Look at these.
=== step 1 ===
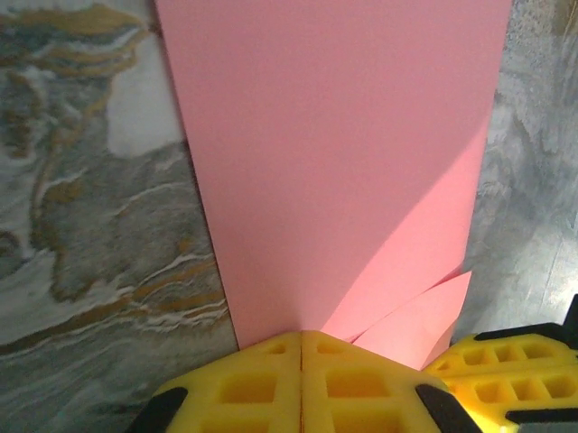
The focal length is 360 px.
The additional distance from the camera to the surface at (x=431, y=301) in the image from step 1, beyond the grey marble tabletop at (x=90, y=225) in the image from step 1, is 9.0 centimeters.
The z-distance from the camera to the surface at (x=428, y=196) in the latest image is 11.7 centimeters.
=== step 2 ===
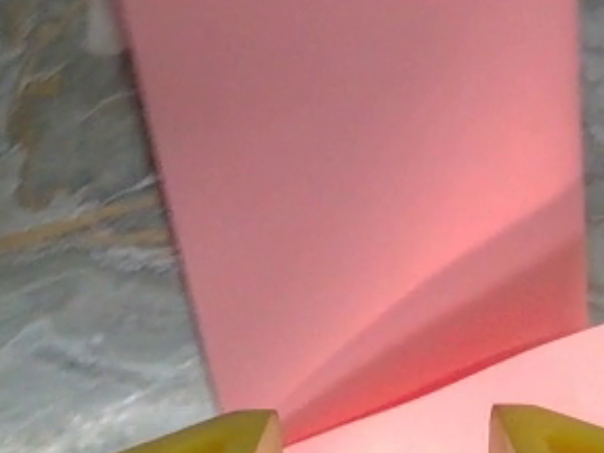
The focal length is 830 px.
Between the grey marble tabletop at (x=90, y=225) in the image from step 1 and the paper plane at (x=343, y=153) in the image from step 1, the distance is 5.5 centimeters.
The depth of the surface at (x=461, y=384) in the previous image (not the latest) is 14.3 centimeters.
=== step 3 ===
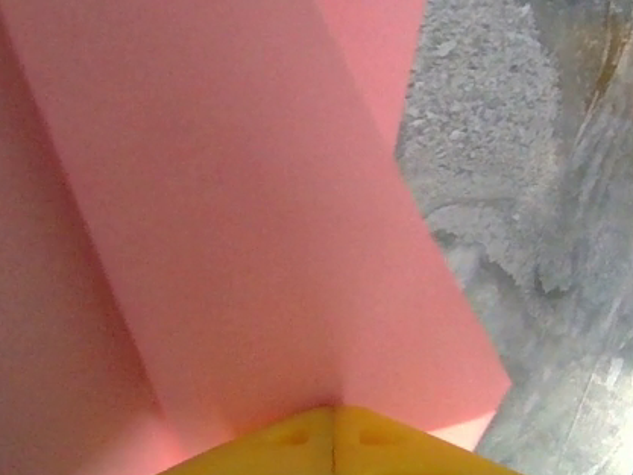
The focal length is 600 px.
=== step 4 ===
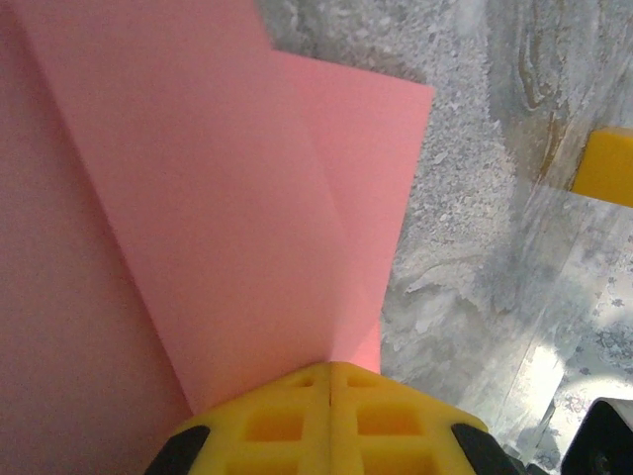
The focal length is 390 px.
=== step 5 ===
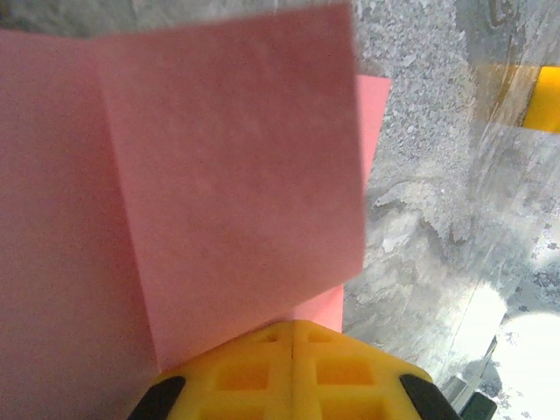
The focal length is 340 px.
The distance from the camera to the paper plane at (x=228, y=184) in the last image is 6.1 centimeters.
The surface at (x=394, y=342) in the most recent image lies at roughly 16.7 centimeters from the camera.
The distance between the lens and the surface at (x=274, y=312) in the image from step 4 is 7.2 centimeters.
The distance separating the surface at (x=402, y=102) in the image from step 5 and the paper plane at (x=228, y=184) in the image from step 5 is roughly 5.8 centimeters.
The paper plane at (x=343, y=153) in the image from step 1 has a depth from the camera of 8.4 centimeters.
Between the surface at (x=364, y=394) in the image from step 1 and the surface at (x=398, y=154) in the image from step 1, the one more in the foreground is the surface at (x=364, y=394) in the image from step 1.
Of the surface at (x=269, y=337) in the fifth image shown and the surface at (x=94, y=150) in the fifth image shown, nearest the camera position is the surface at (x=94, y=150) in the fifth image shown.
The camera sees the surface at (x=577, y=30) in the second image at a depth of 18.4 centimeters.
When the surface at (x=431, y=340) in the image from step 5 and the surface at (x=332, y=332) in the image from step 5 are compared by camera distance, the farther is the surface at (x=431, y=340) in the image from step 5.
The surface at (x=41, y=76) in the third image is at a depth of 6.0 centimeters.
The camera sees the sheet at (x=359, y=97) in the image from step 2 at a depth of 14.7 centimeters.
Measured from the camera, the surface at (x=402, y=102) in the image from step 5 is 9.3 centimeters away.
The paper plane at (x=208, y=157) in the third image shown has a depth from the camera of 7.0 centimeters.
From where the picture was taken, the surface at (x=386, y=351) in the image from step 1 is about 12.9 centimeters away.
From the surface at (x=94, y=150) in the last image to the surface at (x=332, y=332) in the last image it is 6.3 centimeters.
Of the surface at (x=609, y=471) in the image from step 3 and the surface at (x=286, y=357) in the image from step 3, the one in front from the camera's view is the surface at (x=286, y=357) in the image from step 3.
